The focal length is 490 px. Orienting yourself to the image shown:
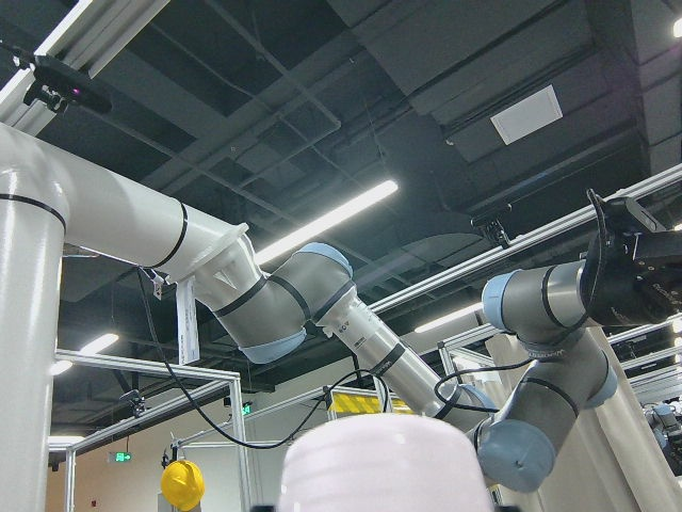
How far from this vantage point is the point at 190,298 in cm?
81.1

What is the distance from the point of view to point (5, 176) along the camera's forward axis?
564 millimetres

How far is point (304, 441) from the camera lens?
194 mm

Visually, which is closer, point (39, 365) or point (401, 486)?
point (401, 486)

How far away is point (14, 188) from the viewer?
56.5 cm

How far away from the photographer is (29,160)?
0.593m

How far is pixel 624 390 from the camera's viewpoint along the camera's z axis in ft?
5.485

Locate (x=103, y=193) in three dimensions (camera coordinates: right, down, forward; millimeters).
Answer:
(-327, -83, 675)

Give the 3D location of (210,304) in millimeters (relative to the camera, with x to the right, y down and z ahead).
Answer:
(-230, 87, 859)

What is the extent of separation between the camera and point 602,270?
1.765 ft

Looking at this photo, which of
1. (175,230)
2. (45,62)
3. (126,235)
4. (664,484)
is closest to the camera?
(45,62)

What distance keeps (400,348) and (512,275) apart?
326 mm

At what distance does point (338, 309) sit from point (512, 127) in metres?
3.832

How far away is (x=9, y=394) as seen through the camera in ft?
1.600

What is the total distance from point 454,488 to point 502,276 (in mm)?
554

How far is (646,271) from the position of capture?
50.6 cm

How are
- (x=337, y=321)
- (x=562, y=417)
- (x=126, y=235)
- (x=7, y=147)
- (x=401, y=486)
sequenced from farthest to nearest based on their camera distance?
(x=337, y=321) > (x=126, y=235) > (x=562, y=417) > (x=7, y=147) > (x=401, y=486)

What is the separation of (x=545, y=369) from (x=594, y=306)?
0.139 meters

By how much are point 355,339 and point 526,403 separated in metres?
0.380

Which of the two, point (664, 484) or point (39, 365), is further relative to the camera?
point (664, 484)

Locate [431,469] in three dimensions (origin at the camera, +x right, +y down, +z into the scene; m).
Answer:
(0.031, 0.076, 0.174)

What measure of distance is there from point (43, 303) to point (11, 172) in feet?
0.520
